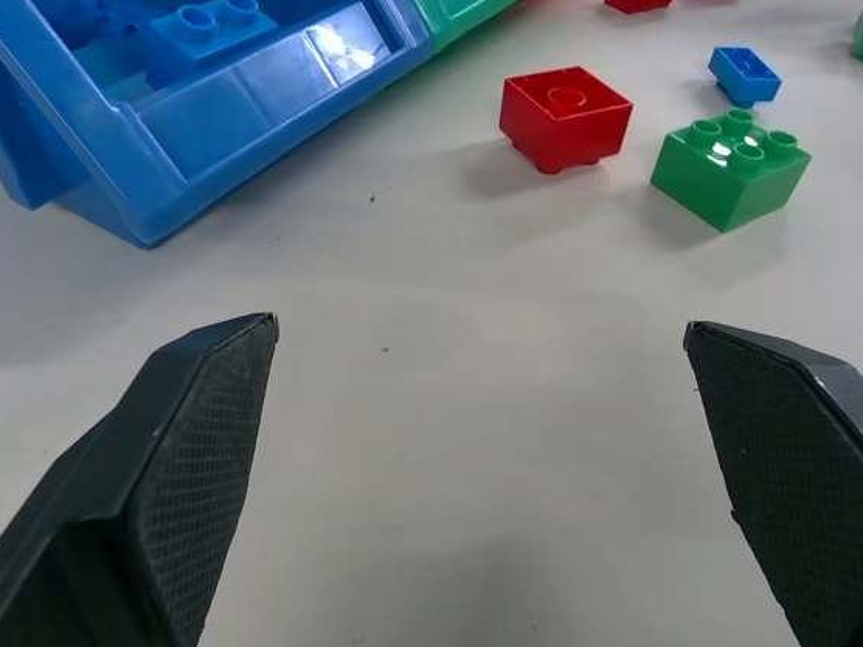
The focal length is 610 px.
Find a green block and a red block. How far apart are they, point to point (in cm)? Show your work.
Green block: at (728, 169), depth ≈ 18.6 cm
Red block: at (562, 118), depth ≈ 19.5 cm
Gap across the image ≈ 5.2 cm
Depth gap = 19.5 - 18.6 = 0.9 cm
Straight-line distance = sqrt(gap across the image^2 + depth gap^2) = sqrt(5.2^2 + 0.9^2) = 5.3 cm
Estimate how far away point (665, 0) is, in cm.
32.6
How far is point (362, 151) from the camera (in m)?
0.22
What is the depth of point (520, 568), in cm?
10.9
